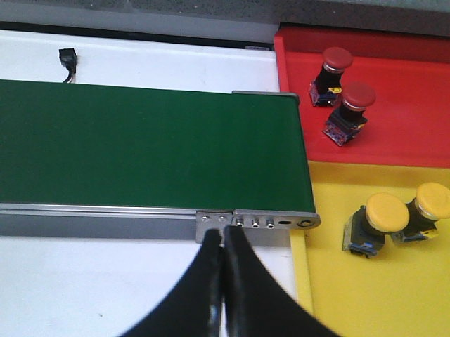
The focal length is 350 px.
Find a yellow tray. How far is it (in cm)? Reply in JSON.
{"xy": [394, 293], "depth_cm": 34.4}
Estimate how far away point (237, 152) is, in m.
0.35
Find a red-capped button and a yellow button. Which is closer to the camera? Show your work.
Red-capped button: at (336, 56), depth ≈ 43.4 cm
Yellow button: at (387, 213), depth ≈ 30.9 cm
Depths: 30.9 < 43.4
Closer to the camera: yellow button
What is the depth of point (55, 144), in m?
0.34
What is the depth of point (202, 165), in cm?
33.6
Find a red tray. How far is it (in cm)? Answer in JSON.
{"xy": [405, 67], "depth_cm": 55.0}
